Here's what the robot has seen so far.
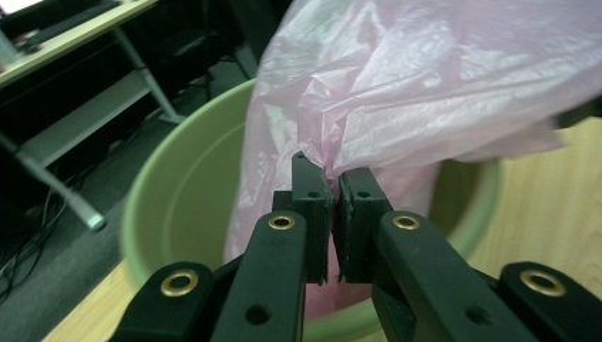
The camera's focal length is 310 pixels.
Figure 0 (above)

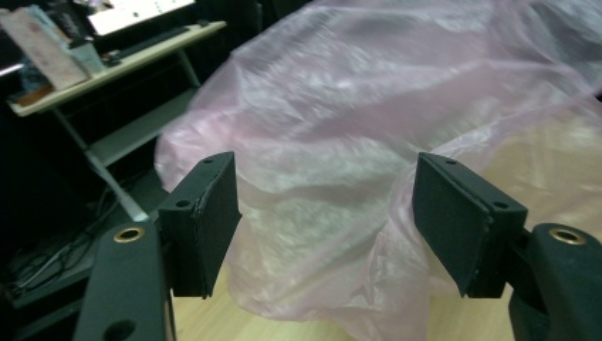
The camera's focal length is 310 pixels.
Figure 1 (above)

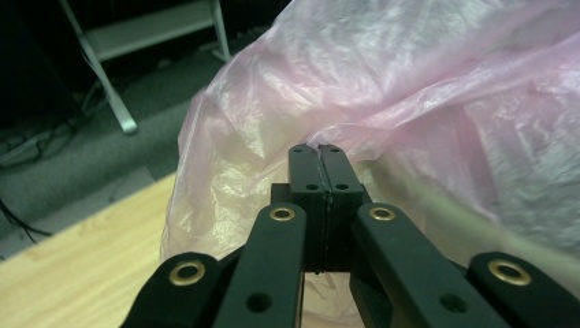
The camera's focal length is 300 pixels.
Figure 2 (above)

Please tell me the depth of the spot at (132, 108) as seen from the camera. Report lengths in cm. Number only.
163.7
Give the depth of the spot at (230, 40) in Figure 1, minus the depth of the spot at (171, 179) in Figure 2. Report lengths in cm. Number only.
182.3
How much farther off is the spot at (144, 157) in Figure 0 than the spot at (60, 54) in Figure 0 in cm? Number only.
65.1
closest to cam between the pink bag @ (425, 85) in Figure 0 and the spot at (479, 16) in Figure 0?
pink bag @ (425, 85) in Figure 0
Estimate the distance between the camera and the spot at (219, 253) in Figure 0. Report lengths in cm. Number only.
25.3
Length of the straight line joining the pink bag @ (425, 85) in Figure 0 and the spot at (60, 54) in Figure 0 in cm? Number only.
149.3
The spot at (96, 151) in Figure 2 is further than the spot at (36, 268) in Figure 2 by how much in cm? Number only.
109.7
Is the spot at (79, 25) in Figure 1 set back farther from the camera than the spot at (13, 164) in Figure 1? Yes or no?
yes
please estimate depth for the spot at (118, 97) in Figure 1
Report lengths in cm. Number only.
181.4
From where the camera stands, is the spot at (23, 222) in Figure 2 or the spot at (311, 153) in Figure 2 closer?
spot at (311, 153) in Figure 2
